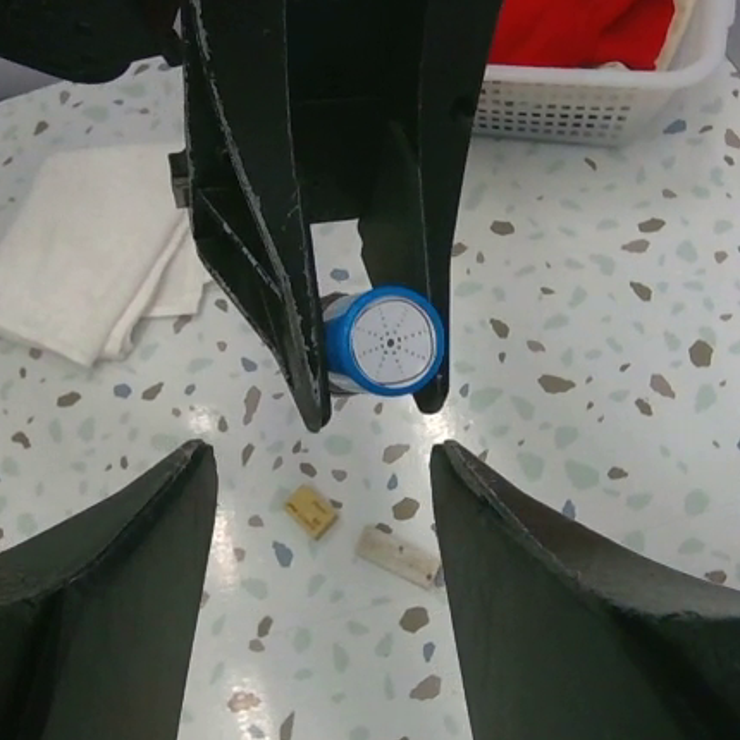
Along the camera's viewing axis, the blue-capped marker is 16.5 cm out.
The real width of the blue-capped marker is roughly 2.9 cm.
